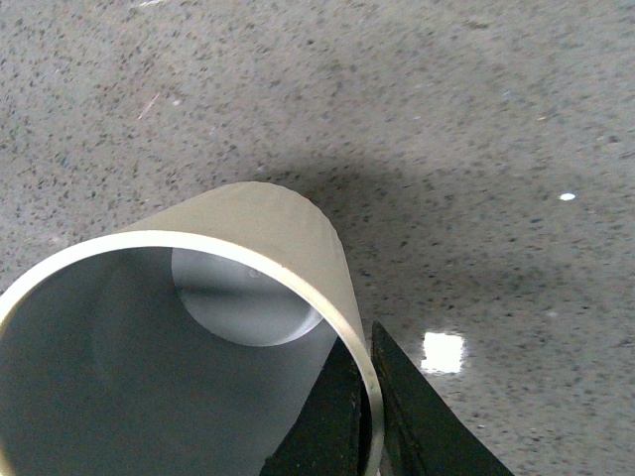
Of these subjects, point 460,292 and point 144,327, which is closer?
point 144,327

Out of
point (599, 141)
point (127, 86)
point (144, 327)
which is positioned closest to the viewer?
point (144, 327)

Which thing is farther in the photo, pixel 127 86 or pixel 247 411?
pixel 127 86

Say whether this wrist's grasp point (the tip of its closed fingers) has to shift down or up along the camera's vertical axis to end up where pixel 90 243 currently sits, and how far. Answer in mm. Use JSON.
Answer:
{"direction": "up", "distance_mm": 22}

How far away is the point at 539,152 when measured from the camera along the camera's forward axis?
6.57 inches

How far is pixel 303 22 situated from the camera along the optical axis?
180 mm

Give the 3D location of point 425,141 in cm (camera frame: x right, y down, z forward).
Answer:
(4.7, -4.5, 17.3)

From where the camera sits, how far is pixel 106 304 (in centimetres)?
11.4

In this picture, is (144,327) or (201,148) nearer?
(144,327)

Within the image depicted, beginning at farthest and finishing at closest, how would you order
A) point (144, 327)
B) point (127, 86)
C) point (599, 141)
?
point (127, 86) → point (599, 141) → point (144, 327)

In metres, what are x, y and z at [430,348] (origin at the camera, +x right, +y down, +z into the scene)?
(0.050, 0.047, 0.175)

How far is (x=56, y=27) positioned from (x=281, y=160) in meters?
0.137

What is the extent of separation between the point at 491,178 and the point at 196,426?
149mm

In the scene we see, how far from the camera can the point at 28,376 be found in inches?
3.25

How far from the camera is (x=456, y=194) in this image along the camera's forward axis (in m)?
0.172

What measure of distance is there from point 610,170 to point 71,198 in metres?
0.249

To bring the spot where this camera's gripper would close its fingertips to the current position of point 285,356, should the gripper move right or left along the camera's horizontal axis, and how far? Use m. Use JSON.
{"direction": "left", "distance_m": 0.021}

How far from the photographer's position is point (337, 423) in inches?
2.58

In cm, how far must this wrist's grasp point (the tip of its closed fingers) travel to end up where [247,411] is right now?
5.7

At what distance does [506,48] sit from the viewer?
0.550ft

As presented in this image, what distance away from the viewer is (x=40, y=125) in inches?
7.89

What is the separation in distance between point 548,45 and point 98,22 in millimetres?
210

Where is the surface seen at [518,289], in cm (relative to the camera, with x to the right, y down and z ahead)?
(8.6, 2.0, 16.9)

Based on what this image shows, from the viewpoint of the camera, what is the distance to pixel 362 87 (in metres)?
0.176

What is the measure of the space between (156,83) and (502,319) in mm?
194

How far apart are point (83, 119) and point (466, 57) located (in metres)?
0.185

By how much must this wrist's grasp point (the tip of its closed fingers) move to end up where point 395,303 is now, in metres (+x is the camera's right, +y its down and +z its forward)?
(0.027, 0.005, 0.076)
